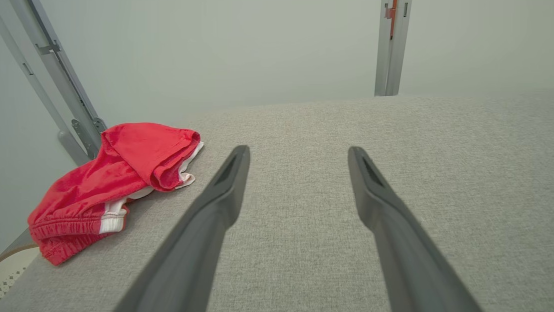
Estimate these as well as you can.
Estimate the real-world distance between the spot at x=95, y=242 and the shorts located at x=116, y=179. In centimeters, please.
approximately 6.7 centimeters
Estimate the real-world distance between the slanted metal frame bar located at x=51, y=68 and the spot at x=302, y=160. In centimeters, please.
approximately 92.4 centimeters
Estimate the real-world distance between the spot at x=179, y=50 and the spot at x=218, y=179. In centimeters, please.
approximately 76.5 centimeters
